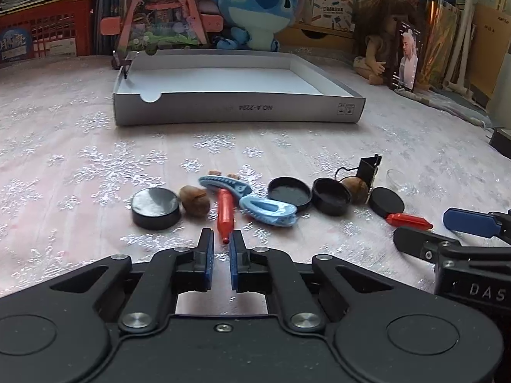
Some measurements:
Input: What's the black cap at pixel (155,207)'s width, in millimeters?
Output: 31 mm.
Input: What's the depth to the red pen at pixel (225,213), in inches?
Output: 7.1 in.
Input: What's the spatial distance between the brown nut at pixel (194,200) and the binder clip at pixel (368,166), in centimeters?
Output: 14.0 cm.
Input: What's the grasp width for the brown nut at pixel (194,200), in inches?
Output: 0.8 in.
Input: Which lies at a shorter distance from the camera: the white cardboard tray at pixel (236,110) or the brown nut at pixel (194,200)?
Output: The brown nut.
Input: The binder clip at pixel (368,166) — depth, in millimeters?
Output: 212 mm.
